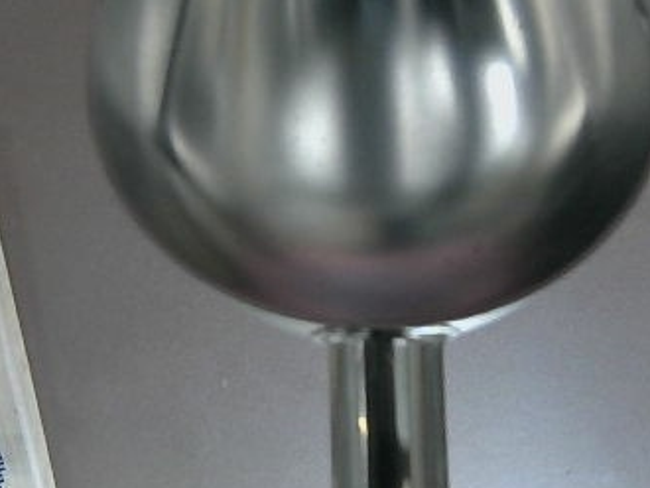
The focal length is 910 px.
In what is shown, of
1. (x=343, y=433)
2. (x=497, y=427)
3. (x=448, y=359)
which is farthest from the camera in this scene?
(x=497, y=427)

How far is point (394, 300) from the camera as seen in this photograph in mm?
119

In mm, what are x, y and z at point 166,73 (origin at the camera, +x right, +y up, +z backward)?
(-22, 24, -126)

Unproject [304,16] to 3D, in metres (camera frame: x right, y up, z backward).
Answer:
(-0.003, 0.029, -0.117)

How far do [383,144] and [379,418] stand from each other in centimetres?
3.4

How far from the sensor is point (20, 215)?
371 millimetres

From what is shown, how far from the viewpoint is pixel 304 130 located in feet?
0.386

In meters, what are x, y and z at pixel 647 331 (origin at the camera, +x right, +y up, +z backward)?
(0.138, -0.038, -0.393)

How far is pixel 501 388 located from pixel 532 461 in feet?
0.182

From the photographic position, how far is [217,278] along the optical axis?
0.418 ft

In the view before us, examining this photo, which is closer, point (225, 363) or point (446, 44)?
point (446, 44)

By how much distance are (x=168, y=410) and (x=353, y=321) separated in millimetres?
340

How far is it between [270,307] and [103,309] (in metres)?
0.293

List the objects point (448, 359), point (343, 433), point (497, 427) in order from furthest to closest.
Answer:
point (497, 427) > point (448, 359) > point (343, 433)

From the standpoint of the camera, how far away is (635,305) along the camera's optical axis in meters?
0.384

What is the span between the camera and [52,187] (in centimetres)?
36.2

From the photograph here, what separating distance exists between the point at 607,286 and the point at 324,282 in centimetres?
28.4

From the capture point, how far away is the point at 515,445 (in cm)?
44.4

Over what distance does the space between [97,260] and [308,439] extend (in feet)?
0.465

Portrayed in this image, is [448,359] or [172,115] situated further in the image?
[448,359]

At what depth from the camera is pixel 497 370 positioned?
0.413 meters

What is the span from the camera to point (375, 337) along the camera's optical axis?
0.114 meters

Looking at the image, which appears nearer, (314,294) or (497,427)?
(314,294)
